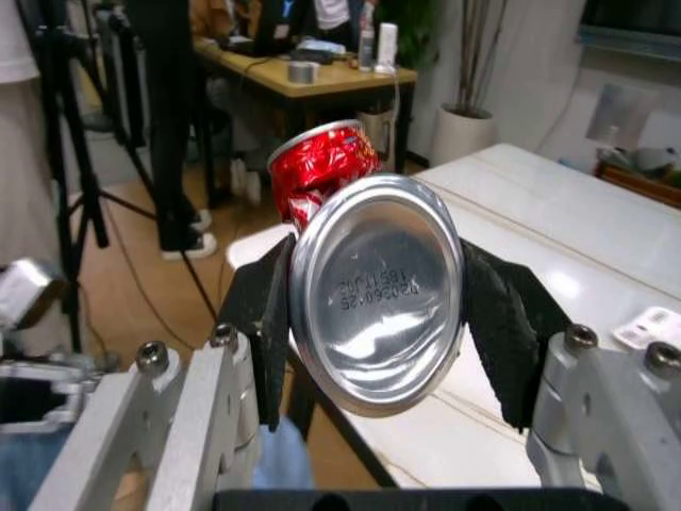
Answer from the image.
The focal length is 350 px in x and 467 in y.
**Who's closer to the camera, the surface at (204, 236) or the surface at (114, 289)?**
The surface at (114, 289) is the nearer one.

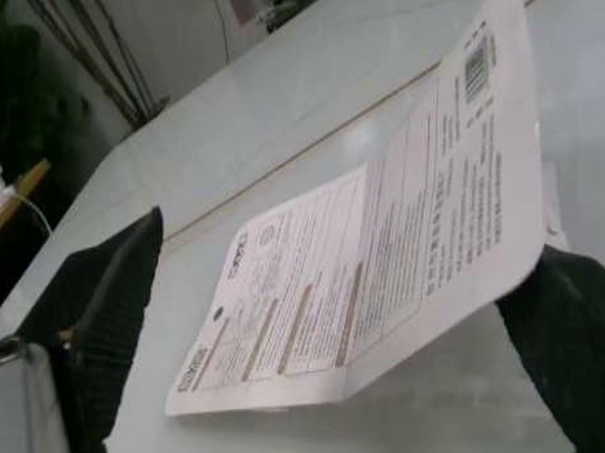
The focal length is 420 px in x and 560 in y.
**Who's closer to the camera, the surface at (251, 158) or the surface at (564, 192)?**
The surface at (564, 192) is the nearer one.

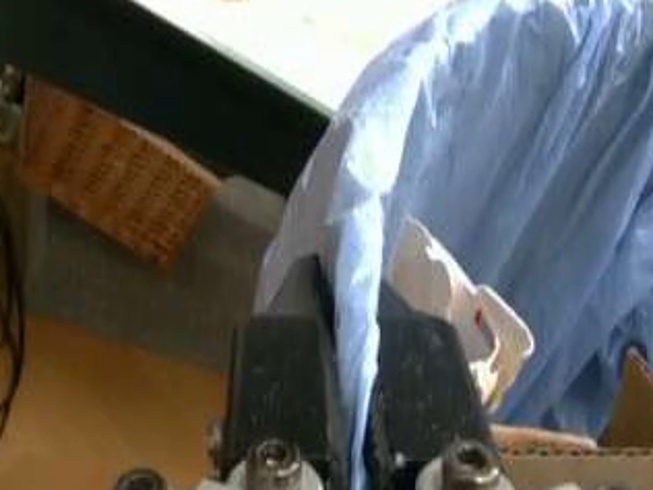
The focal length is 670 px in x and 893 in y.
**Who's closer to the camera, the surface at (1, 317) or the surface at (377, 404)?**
The surface at (377, 404) is the nearer one.

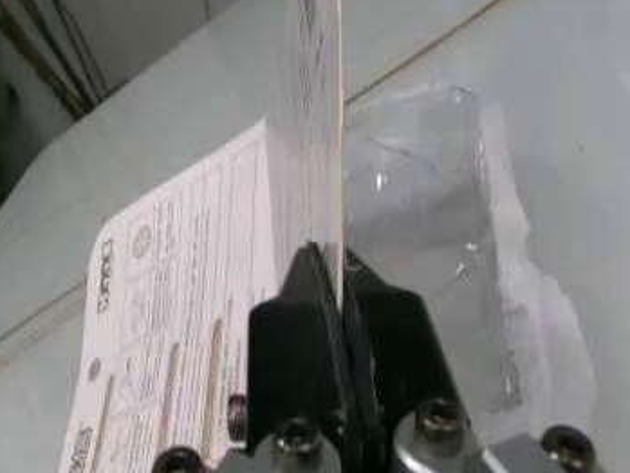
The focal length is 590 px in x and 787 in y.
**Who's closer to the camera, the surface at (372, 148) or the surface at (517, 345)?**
The surface at (517, 345) is the nearer one.

